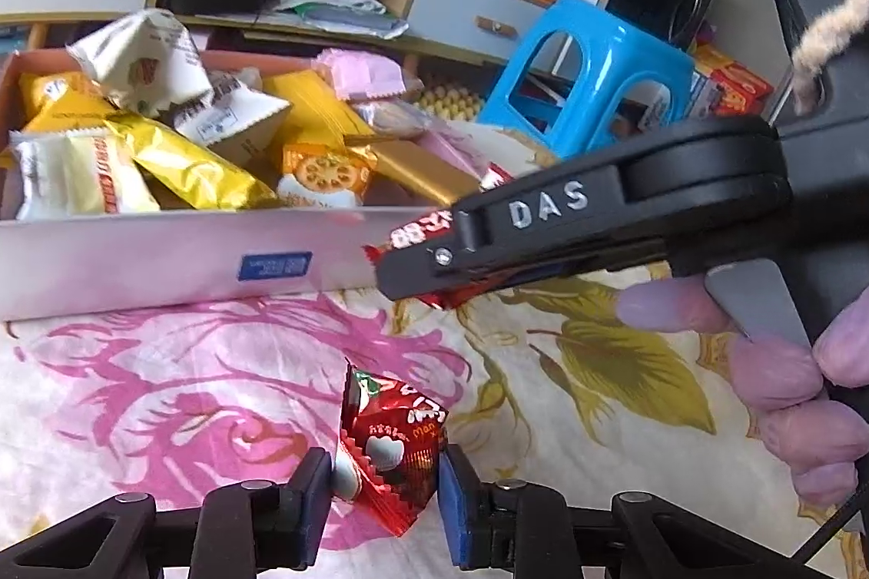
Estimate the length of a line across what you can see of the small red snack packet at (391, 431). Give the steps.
Physical size ≈ 3.5 cm
Opposite edges: (378, 519), (399, 381)
Size in the image = √((399 − 378)² + (519 − 381)²) = 140 px
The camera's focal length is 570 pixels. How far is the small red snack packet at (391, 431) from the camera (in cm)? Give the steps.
Distance = focal length × physical size / size in the image = 570 × 3.5 / 140 = 14.2 cm
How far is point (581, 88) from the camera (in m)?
1.04
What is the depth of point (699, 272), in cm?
14.7
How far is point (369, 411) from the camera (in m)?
0.14
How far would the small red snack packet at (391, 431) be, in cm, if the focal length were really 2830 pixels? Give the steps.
Distance = focal length × physical size / size in the image = 2830 × 3.5 / 140 = 70.8 cm
